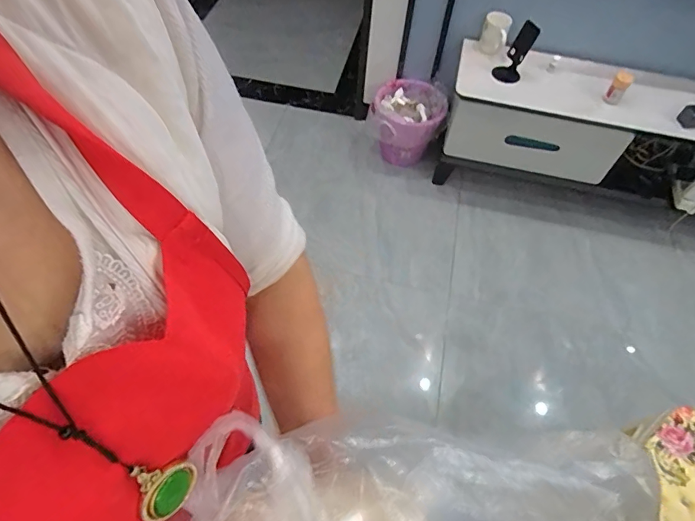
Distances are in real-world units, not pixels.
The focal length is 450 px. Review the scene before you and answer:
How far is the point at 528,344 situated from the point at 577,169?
60.1 cm

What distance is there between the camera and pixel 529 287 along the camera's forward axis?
149.3 cm

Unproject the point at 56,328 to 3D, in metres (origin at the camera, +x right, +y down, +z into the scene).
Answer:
(-0.130, 0.030, 0.201)

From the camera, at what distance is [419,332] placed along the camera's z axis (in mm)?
1372

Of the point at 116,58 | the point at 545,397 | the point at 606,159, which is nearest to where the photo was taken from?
the point at 116,58

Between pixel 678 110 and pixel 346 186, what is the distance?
109.2 centimetres

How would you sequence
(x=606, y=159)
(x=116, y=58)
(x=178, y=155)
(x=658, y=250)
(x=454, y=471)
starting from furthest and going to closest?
(x=658, y=250), (x=606, y=159), (x=454, y=471), (x=178, y=155), (x=116, y=58)

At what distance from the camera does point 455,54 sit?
155.9 centimetres

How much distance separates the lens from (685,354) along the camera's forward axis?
52.58 inches

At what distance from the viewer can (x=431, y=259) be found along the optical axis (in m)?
1.53

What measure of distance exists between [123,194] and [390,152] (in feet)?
5.36

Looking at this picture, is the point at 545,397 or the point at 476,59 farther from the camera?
the point at 476,59

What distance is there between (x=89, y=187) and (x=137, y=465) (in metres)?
0.14

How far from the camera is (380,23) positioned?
5.098 ft

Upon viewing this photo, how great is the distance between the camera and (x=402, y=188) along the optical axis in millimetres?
1741

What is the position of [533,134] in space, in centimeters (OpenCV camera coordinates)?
(60.7, -41.0, 146.5)

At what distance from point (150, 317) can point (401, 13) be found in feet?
4.97

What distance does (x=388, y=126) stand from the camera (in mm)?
1613

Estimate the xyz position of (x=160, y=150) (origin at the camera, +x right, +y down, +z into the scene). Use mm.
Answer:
(-87, -51, 209)

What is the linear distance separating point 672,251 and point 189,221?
1880mm

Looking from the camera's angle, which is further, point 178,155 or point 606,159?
point 606,159

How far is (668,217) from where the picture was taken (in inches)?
64.08

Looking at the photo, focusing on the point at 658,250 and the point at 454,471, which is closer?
the point at 454,471
